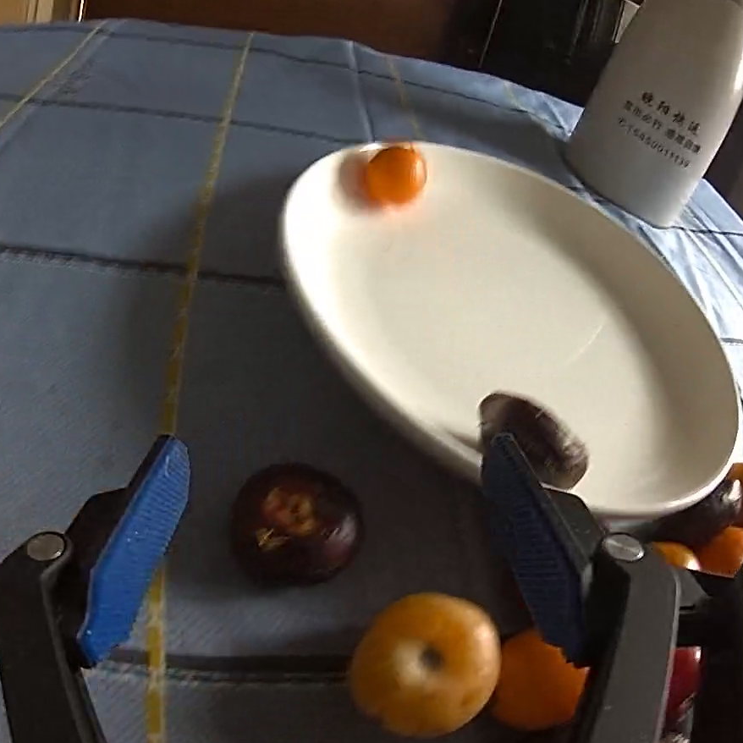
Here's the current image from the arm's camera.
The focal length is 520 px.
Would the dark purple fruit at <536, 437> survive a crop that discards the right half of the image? no
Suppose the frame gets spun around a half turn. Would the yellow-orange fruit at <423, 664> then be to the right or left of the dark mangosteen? left
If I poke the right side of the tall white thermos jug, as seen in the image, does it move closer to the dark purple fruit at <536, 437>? yes
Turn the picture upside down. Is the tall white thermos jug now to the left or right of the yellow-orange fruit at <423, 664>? left
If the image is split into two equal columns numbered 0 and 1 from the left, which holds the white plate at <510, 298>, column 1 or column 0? column 1
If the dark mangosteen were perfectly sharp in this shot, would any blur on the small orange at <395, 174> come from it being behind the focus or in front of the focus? behind the focus
